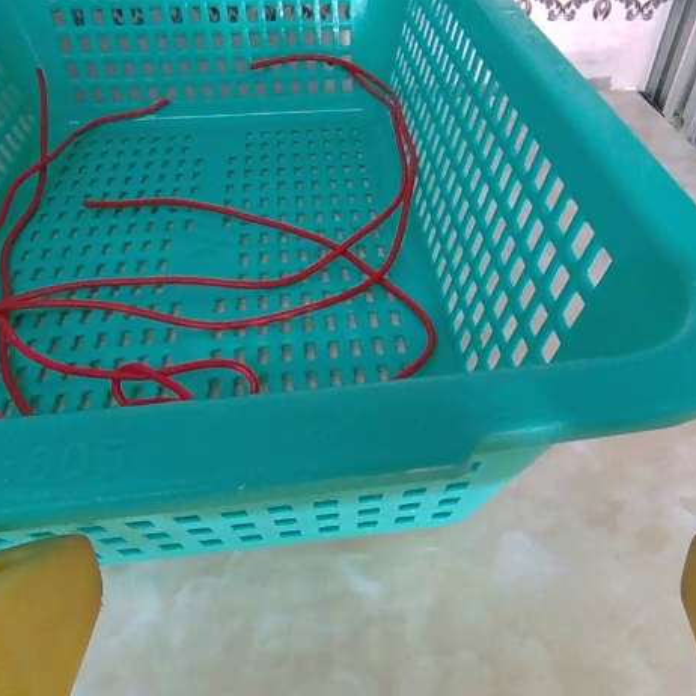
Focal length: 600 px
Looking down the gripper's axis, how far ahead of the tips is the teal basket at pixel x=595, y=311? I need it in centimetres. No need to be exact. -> Roughly 6 cm.
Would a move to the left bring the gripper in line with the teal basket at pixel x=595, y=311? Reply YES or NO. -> NO.
